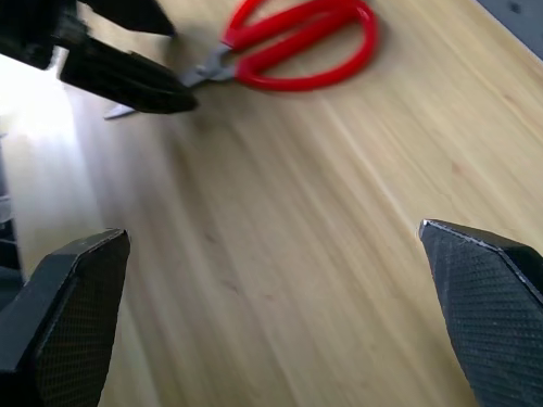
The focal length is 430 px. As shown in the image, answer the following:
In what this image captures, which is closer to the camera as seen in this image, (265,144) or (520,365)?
(520,365)

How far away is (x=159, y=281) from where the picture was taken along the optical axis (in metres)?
0.202

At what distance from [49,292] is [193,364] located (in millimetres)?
132

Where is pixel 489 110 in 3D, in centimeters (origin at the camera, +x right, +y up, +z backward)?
(10.2, 4.4, -20.9)

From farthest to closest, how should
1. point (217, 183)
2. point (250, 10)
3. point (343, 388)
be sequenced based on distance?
point (250, 10) > point (217, 183) > point (343, 388)

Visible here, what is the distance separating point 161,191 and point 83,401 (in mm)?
161

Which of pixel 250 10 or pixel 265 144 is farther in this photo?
pixel 250 10

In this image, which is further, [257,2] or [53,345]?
[257,2]

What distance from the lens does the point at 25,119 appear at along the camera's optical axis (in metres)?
0.264

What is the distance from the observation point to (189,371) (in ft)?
0.600

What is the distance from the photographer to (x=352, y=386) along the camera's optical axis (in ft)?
0.560

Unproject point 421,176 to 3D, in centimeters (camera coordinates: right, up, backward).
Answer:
(6.8, 1.2, -20.1)

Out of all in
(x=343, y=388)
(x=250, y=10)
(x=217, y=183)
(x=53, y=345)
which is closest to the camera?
(x=53, y=345)

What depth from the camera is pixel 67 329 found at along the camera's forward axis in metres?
0.064

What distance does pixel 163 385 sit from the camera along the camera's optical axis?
0.183 meters

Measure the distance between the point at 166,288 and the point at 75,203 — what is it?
0.256ft

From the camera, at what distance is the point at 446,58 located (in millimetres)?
225

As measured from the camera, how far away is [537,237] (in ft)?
0.600

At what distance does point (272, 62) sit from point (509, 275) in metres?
0.198

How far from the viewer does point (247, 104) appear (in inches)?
9.29

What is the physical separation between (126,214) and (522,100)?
20.1 centimetres

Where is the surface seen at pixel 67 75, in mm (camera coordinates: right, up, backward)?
(-98, 62, -200)

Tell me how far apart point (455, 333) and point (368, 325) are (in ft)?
0.298
